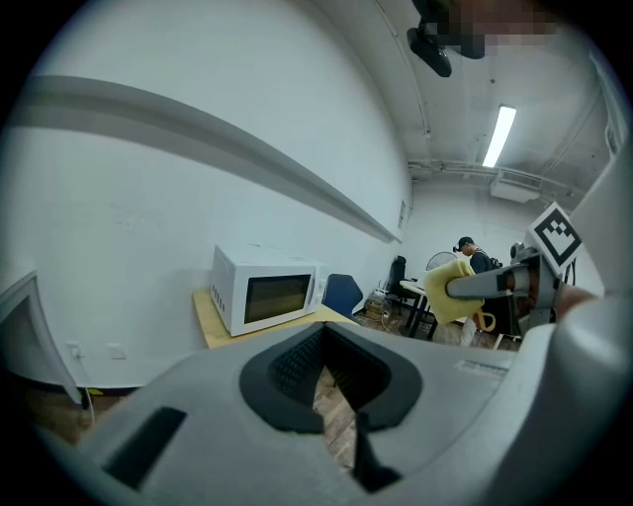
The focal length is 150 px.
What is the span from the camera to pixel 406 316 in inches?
101.04

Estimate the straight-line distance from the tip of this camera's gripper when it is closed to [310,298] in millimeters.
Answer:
559

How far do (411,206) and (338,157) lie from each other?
121.95 inches

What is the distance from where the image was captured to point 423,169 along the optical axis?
2.582 meters

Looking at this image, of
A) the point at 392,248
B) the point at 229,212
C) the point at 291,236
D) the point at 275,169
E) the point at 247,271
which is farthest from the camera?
the point at 392,248

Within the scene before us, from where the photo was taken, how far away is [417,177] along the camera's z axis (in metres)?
3.006

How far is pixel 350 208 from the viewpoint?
1485 millimetres

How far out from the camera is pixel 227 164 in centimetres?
62.7

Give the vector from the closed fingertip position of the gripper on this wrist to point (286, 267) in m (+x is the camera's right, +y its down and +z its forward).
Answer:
(-0.123, 0.004, 0.398)

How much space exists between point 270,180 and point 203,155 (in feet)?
1.289

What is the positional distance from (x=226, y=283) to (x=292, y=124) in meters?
0.828

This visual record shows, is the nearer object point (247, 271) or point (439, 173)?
point (247, 271)

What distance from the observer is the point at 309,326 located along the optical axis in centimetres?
9.9

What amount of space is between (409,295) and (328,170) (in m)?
2.987

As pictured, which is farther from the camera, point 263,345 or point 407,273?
point 407,273

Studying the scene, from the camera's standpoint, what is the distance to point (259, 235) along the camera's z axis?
2.793 feet

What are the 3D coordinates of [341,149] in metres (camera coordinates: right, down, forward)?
(0.166, -0.759, 0.986)

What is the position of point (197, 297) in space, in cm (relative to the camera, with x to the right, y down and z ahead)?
(-56.9, 22.0, 56.5)

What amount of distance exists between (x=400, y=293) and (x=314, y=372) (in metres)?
3.423

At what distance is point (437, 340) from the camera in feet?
5.894

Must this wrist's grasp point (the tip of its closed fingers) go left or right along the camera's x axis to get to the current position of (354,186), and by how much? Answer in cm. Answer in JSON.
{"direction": "right", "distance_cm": 29.3}

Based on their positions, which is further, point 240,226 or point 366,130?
point 366,130

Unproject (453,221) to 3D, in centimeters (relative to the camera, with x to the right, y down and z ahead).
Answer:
(293.2, -63.8, 259.1)

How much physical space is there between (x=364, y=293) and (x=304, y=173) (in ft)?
6.739

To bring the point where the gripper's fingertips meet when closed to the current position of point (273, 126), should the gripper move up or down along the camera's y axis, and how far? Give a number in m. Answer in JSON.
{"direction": "up", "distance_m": 0.655}

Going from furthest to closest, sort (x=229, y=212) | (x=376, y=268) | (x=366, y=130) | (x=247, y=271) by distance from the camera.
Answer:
(x=376, y=268), (x=366, y=130), (x=229, y=212), (x=247, y=271)

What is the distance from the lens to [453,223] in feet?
8.488
